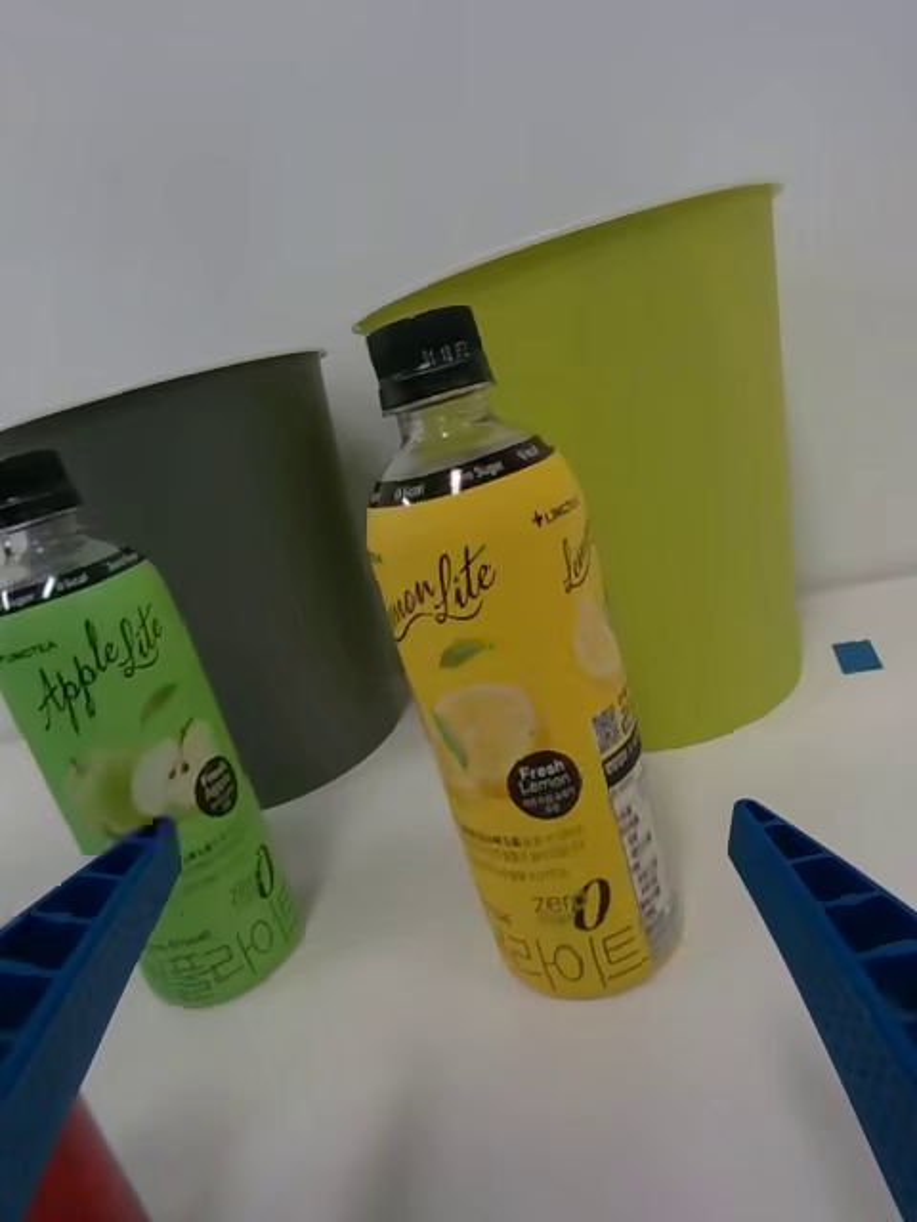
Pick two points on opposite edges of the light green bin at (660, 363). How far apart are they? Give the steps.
True size: about 22.8 cm
Edge pixels: (559, 237), (712, 736)
Size in the image = sqrt((712 - 559)^2 + (736 - 237)^2) = 522 px
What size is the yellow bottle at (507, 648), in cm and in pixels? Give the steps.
True size: about 20.5 cm
Edge pixels: (421, 316), (597, 996)
Size in the image = sqrt((597 - 421)^2 + (996 - 316)^2) = 702 px
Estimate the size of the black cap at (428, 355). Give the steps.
True size: about 2.9 cm
Edge pixels: (375, 371), (480, 341)
Size in the image = sqrt((480 - 375)^2 + (371 - 341)^2) = 109 px
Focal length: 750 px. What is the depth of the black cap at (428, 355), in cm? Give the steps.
Distance from the camera = focal length * true size / size in the image = 750 * 2.9 / 109 = 20.0 cm
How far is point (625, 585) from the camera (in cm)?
32.9
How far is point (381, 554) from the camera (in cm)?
20.1
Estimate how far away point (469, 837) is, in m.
0.23
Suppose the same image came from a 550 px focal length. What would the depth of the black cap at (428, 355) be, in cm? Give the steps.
Distance from the camera = focal length * true size / size in the image = 550 * 2.9 / 109 = 14.6 cm
